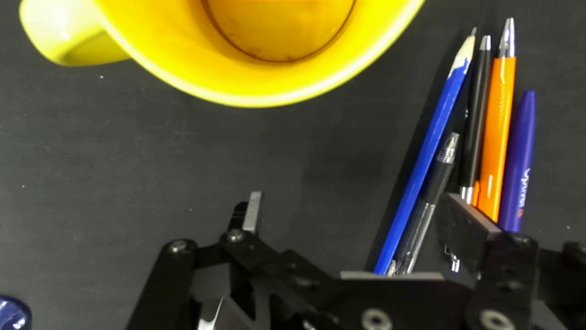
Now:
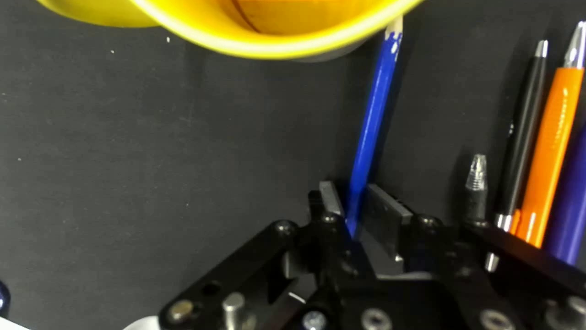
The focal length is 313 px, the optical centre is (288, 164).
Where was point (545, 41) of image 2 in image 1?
[488, 36]
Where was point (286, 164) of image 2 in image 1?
[277, 163]
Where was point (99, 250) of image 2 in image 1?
[112, 259]
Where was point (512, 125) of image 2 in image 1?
[466, 110]
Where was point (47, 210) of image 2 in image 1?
[56, 229]
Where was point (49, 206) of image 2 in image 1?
[57, 226]
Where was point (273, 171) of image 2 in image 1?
[265, 170]
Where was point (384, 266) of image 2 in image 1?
[371, 241]
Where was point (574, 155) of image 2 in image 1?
[519, 130]
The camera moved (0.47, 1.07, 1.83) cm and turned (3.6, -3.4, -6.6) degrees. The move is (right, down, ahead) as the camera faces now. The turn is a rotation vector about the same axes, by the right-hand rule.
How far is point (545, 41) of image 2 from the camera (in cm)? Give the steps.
Same point in image 1: (488, 36)
Lens distortion: small
Corrected for the turn = (488, 36) rotated by (-3.6, 3.4, 6.6) degrees = (523, 79)
Shift in y = 79 − 41 = 38 px
Pixels from centre = 79 − 164 = -85 px
Depth = (focal length × move down − pixels from centre × move ahead) ÷ shift = (313 × 1.07 − (-85) × 1.83) ÷ 38 = (334.91 − (-155.55)) ÷ 38 = 490.46 ÷ 38 = 12.9 cm
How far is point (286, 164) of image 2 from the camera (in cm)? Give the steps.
Same point in image 1: (277, 163)
Lens distortion: small
Corrected for the turn = (277, 163) rotated by (-3.6, 3.4, 6.6) degrees = (295, 182)
Shift in y = 182 − 164 = 18 px
Pixels from centre = 182 − 164 = 18 px
Depth = (focal length × move down − pixels from centre × move ahead) ÷ shift = (313 × 1.07 − 18 × 1.83) ÷ 18 = (334.91 − 32.94) ÷ 18 = 301.97 ÷ 18 = 16.8 cm
